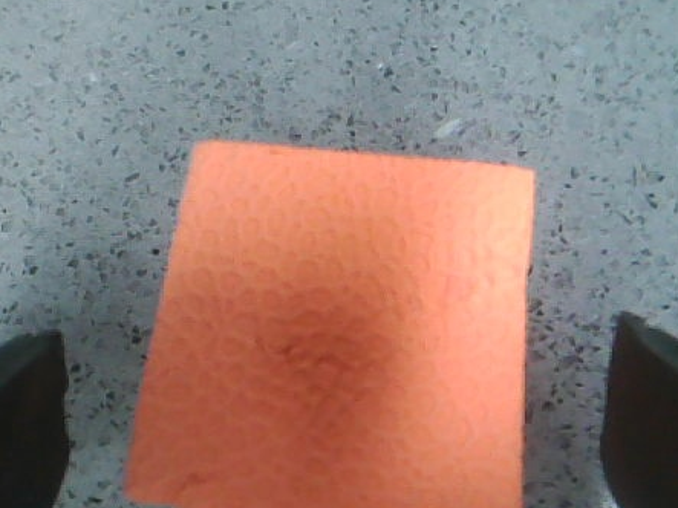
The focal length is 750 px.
depth reading for the spot at (677, 491): 0.087 metres
the spot at (314, 58) z distance from camera: 0.201 metres
3D distance between the spot at (314, 58) and the spot at (539, 198): 0.070 metres
additional distance the spot at (32, 314) beyond the spot at (290, 162): 0.065 metres
the spot at (617, 136) distance from lens: 0.187 metres
